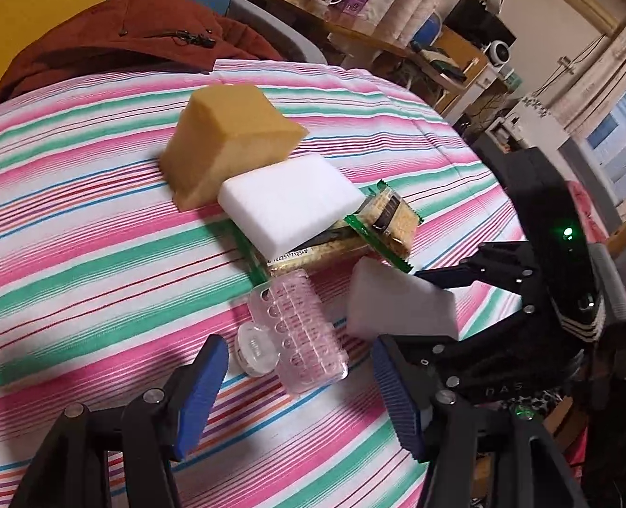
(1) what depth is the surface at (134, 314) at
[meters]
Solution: I'd estimate 0.140 m.
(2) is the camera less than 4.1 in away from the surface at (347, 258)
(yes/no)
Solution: No.
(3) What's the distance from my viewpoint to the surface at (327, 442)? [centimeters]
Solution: It's 14.8 cm away.
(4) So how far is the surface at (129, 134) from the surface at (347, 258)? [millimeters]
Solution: About 217 mm.
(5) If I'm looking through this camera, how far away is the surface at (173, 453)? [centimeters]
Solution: I'd estimate 5.7 cm.
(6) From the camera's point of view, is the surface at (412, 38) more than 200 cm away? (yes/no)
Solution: No.
